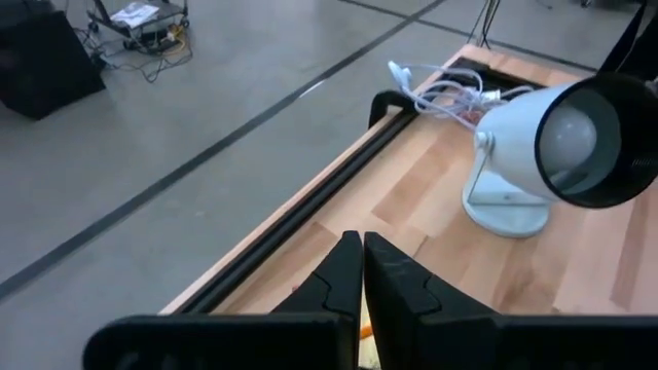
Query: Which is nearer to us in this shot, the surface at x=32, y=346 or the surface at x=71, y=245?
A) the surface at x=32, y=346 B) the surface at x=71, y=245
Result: A) the surface at x=32, y=346
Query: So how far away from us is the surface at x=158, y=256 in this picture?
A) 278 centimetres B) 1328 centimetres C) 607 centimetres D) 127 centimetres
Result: D) 127 centimetres
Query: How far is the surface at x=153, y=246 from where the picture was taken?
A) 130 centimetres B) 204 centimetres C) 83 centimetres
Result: A) 130 centimetres
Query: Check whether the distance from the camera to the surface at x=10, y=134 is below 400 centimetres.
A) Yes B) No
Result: A) Yes
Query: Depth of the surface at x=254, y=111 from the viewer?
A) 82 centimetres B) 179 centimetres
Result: B) 179 centimetres
